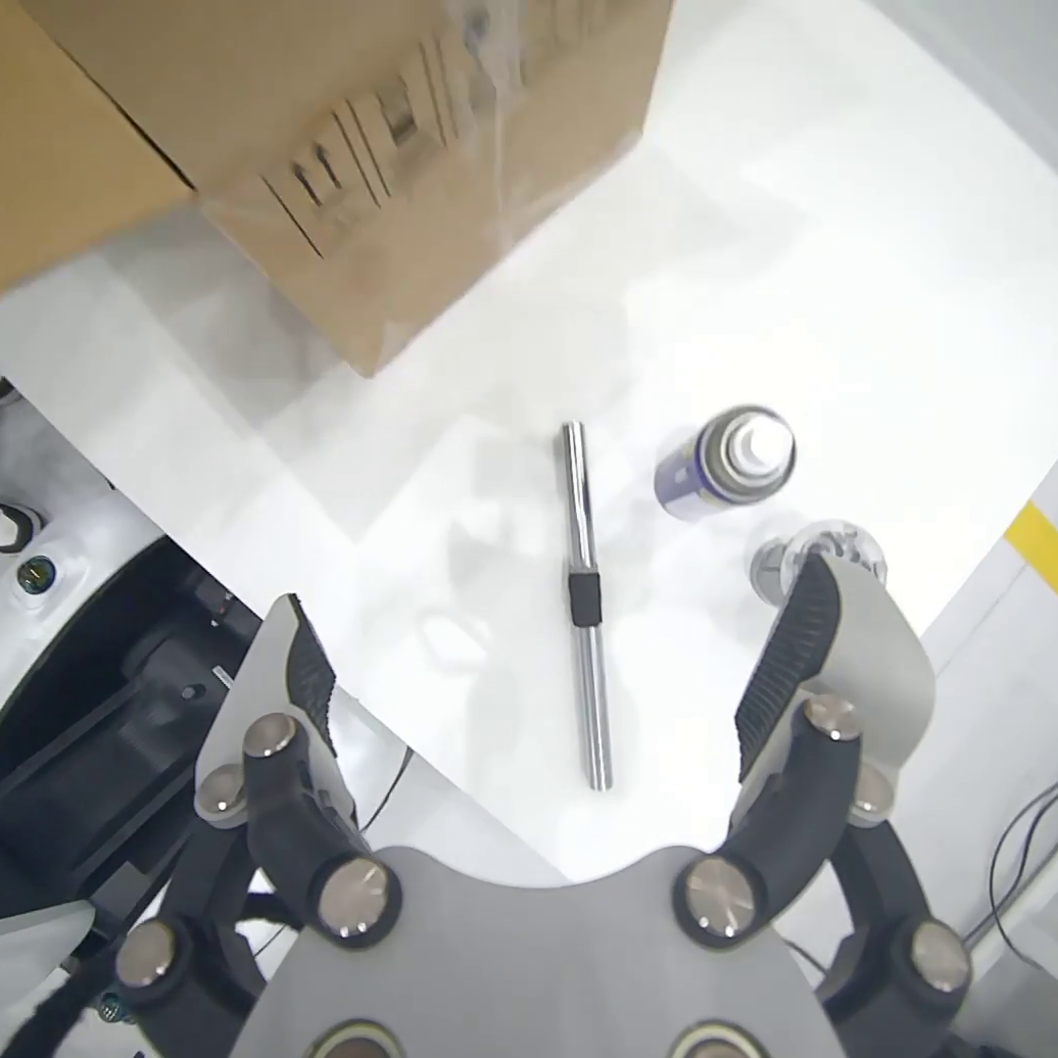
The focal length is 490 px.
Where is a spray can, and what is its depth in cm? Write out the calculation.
Position in the image: (723, 460)
Edge pixels: (704, 425), (745, 505)
Size in the image = √((745 - 704)² + (505 - 425)²) = 90 px
True size ≈ 4.1 cm
Distance = focal length × true size / size in the image = 490 × 4.1 / 90 = 22.3 cm
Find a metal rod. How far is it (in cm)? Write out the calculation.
Position in the image: (587, 605)
Edge pixels: (573, 421), (597, 789)
Size in the image = √((597 - 573)² + (789 - 421)²) = 369 px
True size ≈ 22.5 cm
Distance = focal length × true size / size in the image = 490 × 22.5 / 369 = 29.9 cm
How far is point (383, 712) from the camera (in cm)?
30.5
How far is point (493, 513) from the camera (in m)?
0.312
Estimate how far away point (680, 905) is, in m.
0.053
